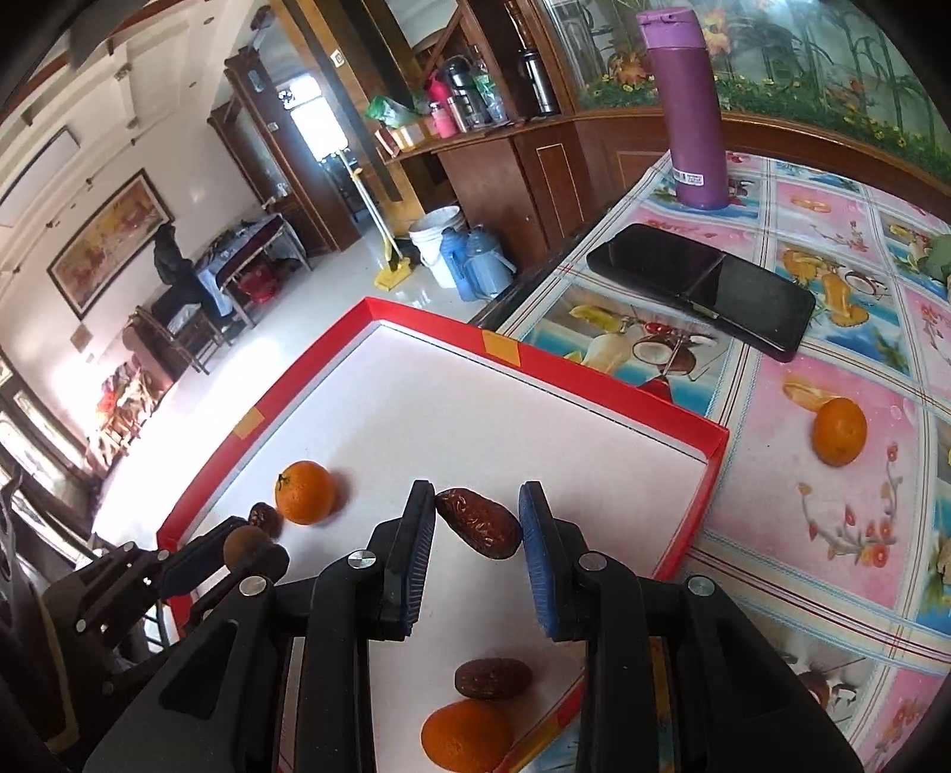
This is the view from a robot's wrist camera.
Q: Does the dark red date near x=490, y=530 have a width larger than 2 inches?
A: no
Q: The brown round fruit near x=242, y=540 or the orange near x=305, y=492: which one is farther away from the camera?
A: the orange
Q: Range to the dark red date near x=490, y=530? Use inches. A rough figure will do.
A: 4 inches
